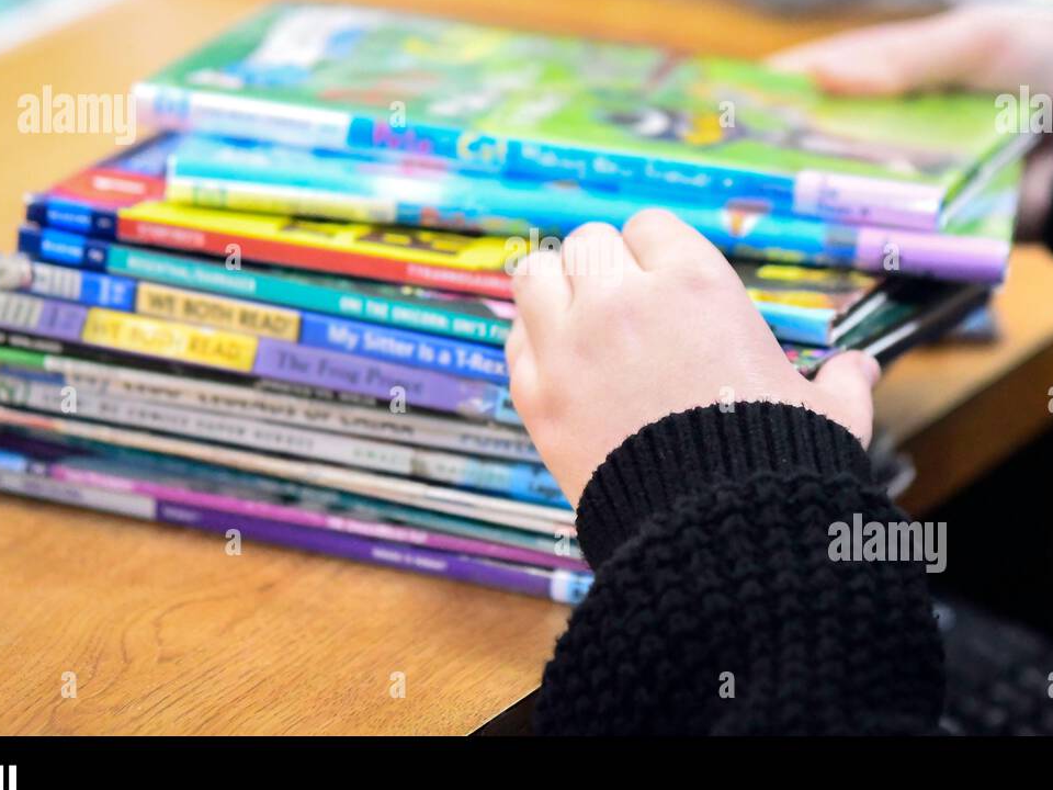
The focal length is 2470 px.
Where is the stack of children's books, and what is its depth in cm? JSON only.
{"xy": [394, 269], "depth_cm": 64.7}
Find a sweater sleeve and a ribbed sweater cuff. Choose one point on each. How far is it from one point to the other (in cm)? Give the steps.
Sweater sleeve: at (740, 588), depth ≈ 58.9 cm
Ribbed sweater cuff: at (706, 464), depth ≈ 60.9 cm
Gap across the image ≈ 2.9 cm
Depth gap = 60.9 − 58.9 = 2.0 cm
Distance = √(gap across the image² + depth gap²) = √(2.9² + 2.0²) = 3.5 cm
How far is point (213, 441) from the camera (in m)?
0.663
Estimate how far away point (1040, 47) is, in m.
0.828
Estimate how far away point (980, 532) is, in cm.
106.5
